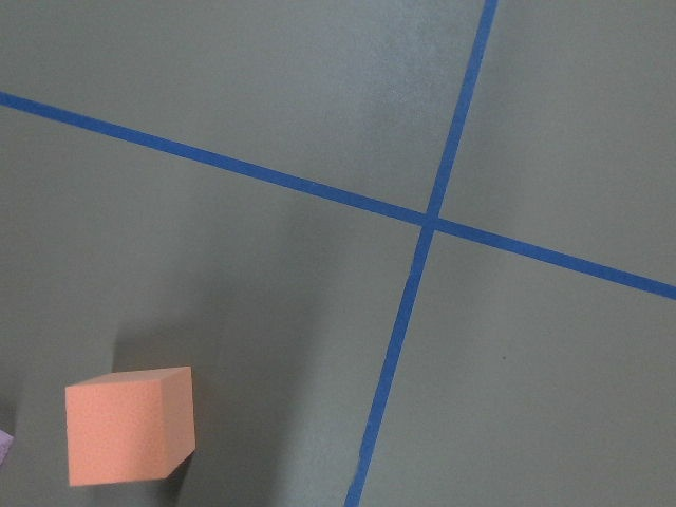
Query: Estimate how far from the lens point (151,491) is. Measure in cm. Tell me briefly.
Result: I'd estimate 35.7 cm.
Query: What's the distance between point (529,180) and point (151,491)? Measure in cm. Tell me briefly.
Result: roughly 37.0 cm
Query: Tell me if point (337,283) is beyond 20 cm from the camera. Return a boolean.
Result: true
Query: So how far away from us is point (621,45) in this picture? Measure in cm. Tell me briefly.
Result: It's 39.1 cm away.
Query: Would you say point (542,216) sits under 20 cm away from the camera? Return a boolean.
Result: false
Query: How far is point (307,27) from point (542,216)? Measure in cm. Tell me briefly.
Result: It comes to 23.8 cm.
